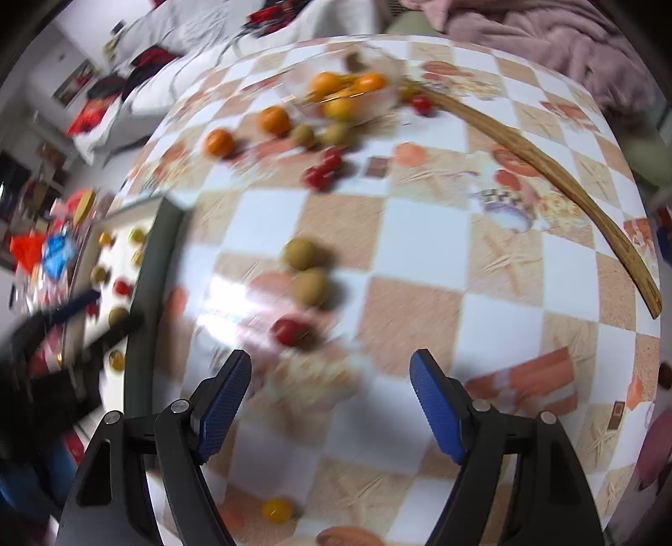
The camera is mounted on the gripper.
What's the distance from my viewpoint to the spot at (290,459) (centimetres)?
15.1 cm
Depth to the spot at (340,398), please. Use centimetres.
15.6 cm
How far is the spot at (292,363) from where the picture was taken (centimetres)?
17.0 cm
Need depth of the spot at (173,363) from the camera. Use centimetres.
19.4 cm
